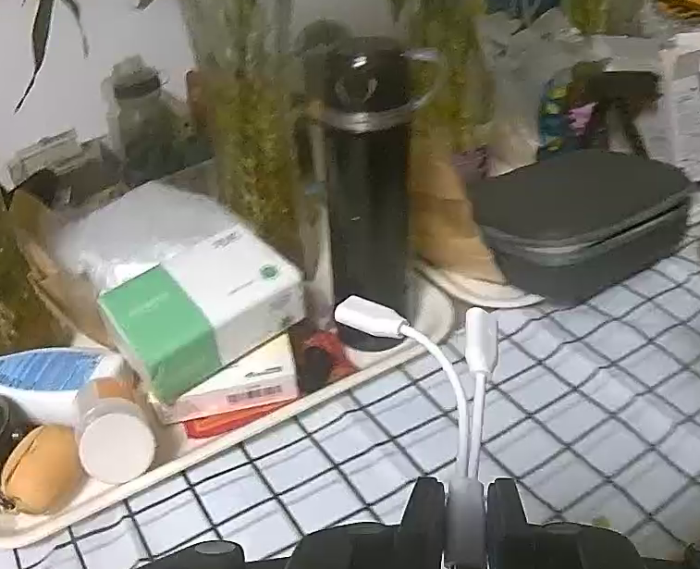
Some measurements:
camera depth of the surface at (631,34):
83.8 centimetres
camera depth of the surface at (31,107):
93.1 centimetres
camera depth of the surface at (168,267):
50.7 centimetres
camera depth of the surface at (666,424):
45.2 centimetres
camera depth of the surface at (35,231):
56.8 centimetres
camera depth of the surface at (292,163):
60.2 centimetres
